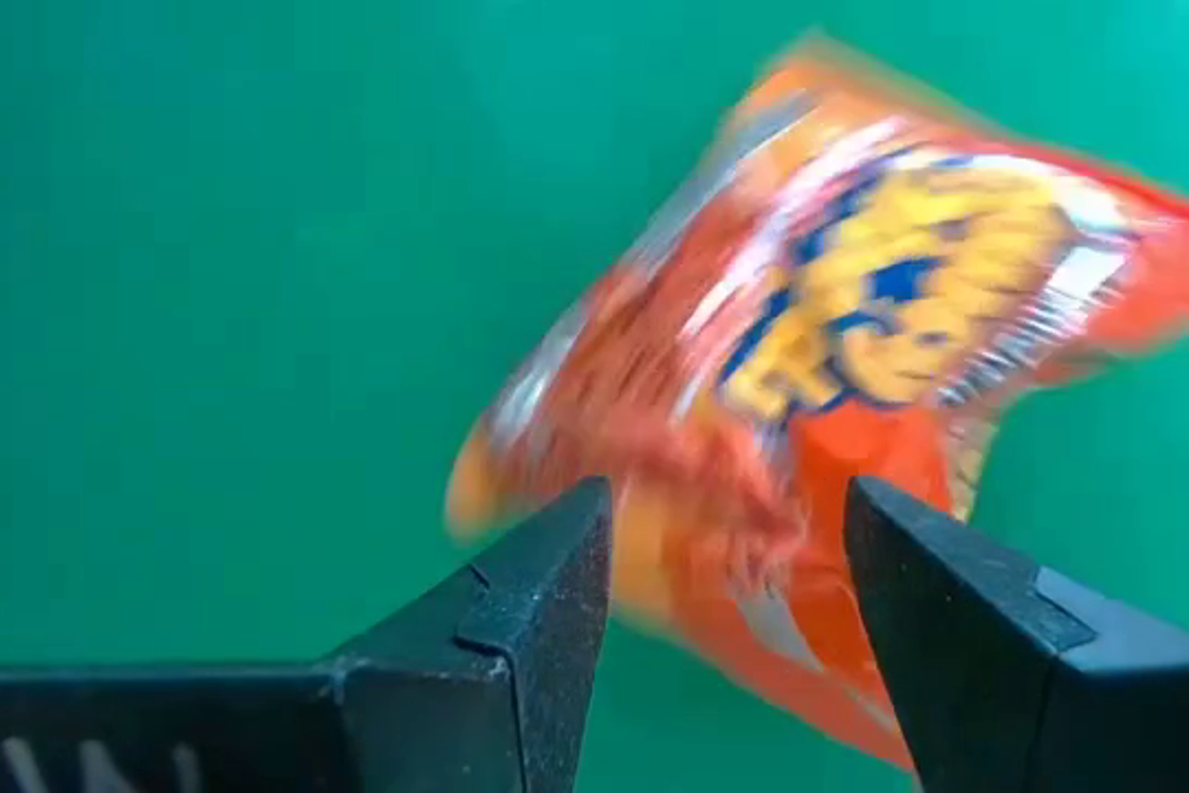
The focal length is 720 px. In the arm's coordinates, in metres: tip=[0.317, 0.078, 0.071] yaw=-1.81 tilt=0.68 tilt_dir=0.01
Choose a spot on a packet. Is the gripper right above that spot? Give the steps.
Packet: pixel (859, 375)
Where the gripper would land: (759, 531)
Gap right in the image ≈ 0.019 m
Gap up in the image ≈ 0.028 m
Image right, in the arm's axes = (cos(yaw), sin(yaw)) = (cos(-1.81), sin(-1.81)) = (-0.237, -0.972)
Image up, in the arm's axes = (-sin(yaw), cos(yaw)) = (0.972, -0.237)
Move = gap right × image right + gap up × image up = 0.019 × (-0.237, -0.972) + 0.028 × (0.972, -0.237) = (0.023, -0.025) m
New position = tip + move = (0.317, 0.078) + (0.023, -0.025) = (0.340, 0.053) m
Length of the move = √(0.023² + (-0.025)²) = 0.034 m
Lined up (within 0.02 m)? 0.034 ≥ 0.02, so no
